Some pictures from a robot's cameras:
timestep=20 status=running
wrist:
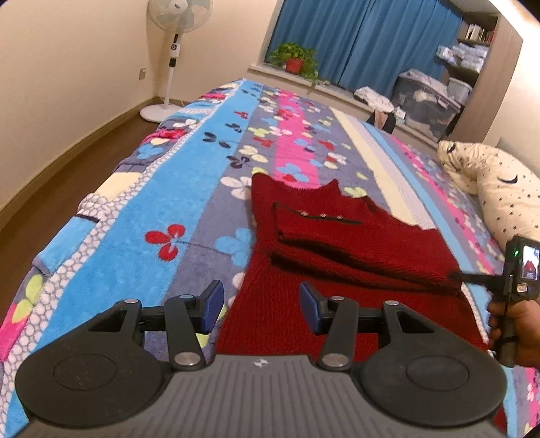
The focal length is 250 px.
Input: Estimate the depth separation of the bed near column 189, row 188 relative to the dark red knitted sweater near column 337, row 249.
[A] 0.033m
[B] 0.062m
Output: B
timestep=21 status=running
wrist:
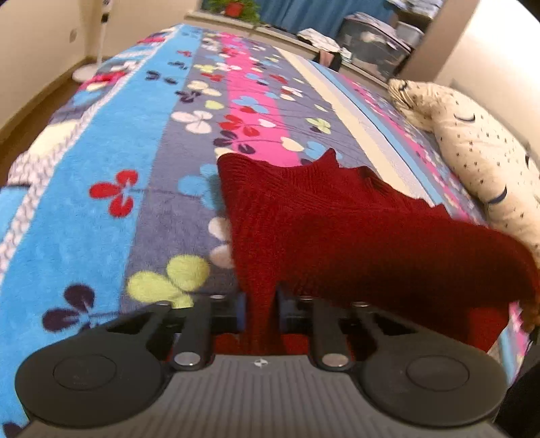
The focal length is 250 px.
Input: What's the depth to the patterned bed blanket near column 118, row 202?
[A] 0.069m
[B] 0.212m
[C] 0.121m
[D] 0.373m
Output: B
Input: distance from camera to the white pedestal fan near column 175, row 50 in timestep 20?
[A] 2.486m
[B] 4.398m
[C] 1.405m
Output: C
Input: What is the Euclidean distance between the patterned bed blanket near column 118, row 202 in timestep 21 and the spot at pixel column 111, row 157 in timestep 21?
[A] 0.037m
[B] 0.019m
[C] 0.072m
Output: C
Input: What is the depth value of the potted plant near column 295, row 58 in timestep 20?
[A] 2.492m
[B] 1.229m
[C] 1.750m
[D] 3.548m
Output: C
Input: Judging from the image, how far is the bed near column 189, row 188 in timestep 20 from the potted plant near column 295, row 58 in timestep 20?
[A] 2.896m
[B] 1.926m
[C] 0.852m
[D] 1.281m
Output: B
